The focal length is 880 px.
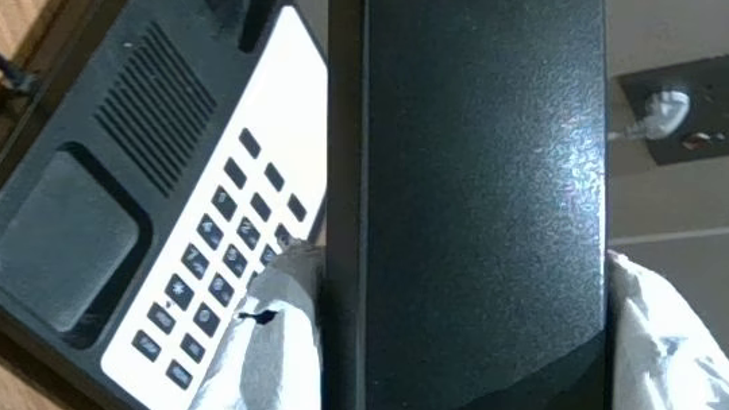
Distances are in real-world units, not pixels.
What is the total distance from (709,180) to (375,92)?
851 millimetres

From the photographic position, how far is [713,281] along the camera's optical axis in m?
0.98

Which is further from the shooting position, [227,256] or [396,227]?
[227,256]

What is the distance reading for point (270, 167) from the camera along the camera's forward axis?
411mm

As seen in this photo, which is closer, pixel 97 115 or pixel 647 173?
pixel 97 115

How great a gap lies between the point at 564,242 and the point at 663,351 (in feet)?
0.06

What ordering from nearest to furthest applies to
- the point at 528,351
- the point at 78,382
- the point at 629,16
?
the point at 528,351
the point at 78,382
the point at 629,16

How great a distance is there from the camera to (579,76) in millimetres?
121

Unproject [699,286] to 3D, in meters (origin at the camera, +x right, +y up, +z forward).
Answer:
(0.380, -0.093, 0.980)

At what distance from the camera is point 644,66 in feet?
2.33

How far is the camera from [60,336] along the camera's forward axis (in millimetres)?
306

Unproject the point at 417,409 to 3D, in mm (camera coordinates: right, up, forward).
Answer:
(7, -27, 112)

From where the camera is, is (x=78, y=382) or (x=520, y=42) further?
(x=78, y=382)

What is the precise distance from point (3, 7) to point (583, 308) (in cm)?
28.8

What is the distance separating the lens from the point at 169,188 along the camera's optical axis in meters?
0.35

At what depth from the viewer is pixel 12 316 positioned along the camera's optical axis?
0.955ft

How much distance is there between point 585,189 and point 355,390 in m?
0.04

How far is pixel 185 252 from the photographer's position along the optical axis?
359mm

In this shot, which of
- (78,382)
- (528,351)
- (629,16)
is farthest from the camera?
(629,16)

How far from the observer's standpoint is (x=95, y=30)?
1.097ft

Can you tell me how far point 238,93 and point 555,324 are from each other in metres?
0.30

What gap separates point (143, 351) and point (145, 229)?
0.05 meters

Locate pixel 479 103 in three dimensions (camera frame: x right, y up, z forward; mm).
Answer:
(15, 13, 118)
